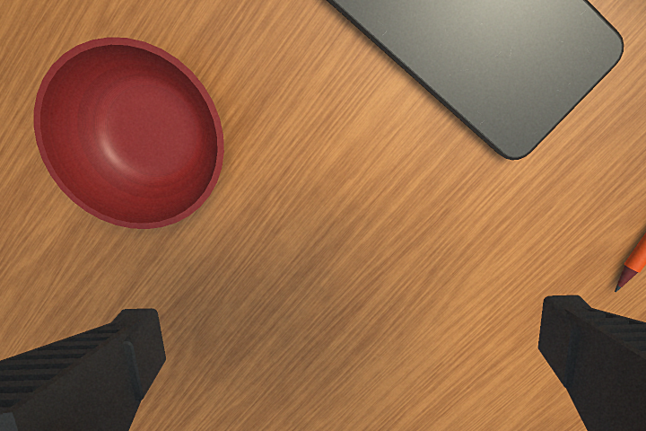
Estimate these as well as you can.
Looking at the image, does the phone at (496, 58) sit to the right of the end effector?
Yes

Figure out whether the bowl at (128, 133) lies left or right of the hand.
Left

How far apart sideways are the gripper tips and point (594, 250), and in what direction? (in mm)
Right by 134 millimeters

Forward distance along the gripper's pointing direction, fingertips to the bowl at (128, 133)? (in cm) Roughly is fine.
12 centimeters

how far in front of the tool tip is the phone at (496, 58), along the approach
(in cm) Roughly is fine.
11 centimeters

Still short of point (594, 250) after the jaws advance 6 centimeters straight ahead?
Yes

